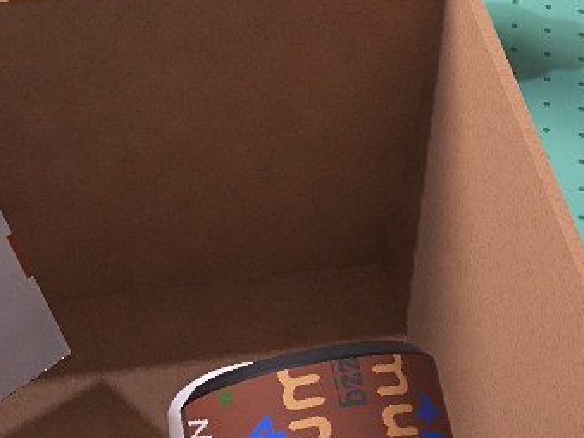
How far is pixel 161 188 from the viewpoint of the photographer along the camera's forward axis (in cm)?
64.0

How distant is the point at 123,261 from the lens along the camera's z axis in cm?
67.0

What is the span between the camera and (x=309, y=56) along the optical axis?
600 millimetres

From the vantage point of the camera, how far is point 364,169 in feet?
2.158

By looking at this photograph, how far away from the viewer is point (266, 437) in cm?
47.0

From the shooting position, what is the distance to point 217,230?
26.27 inches

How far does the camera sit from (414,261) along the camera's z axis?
0.664 meters
